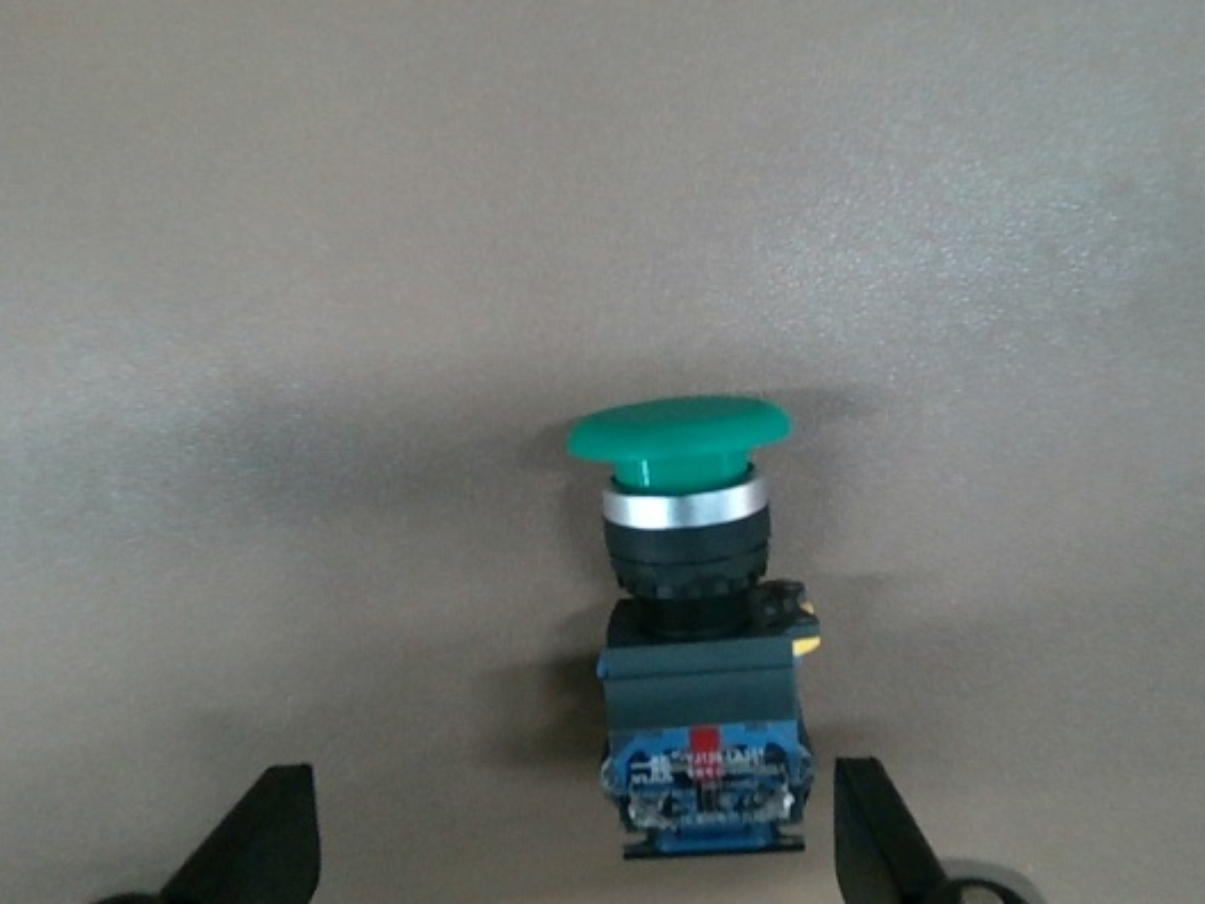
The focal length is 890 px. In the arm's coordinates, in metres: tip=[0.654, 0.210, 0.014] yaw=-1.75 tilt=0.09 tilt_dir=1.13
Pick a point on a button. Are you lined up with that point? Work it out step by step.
Button: at (689, 593)
Going straight down, the gripper lands at: (589, 735)
Offset right in the image: about 0.022 m
Offset up in the image: about 0.037 m
Image right, in the arm's axes = (cos(yaw), sin(yaw)) = (cos(-1.75), sin(-1.75)) = (-0.178, -0.984)
Image up, in the arm's axes = (-sin(yaw), cos(yaw)) = (0.984, -0.178)
Move = offset right * image right + offset up * image up = 0.022 * (-0.178, -0.984) + 0.037 * (0.984, -0.178) = (0.032, -0.028) m
Target = tip + move = (0.654, 0.210) + (0.032, -0.028) = (0.686, 0.182) m
Distance to move = sqrt(0.032^2 + (-0.028)^2) = 0.043 m
Lined up (within 0.02 m)? 0.043 >= 0.02, so no
